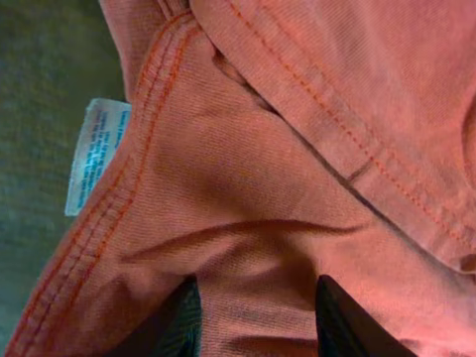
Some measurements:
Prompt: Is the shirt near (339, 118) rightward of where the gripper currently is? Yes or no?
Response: Yes

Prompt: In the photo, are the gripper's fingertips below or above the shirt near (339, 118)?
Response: Below

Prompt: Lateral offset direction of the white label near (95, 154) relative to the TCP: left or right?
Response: Left

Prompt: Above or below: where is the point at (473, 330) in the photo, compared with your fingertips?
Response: Below

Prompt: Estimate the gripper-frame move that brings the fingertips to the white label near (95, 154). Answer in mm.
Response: Left: 45 mm, up: 39 mm and forward: 13 mm

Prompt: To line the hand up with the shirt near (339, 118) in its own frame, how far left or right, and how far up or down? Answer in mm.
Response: Right: 25 mm and up: 46 mm

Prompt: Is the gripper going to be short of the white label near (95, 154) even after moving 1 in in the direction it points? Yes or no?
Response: No

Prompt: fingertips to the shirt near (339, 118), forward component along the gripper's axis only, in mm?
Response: 25 mm

